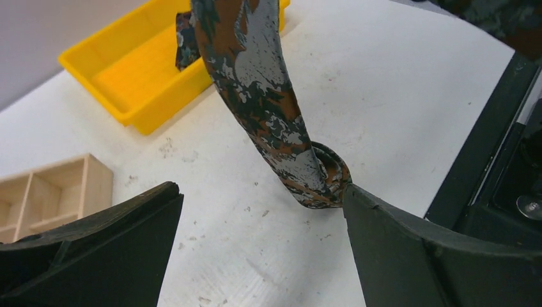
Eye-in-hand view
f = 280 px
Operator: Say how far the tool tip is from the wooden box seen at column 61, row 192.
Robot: 39.6 centimeters
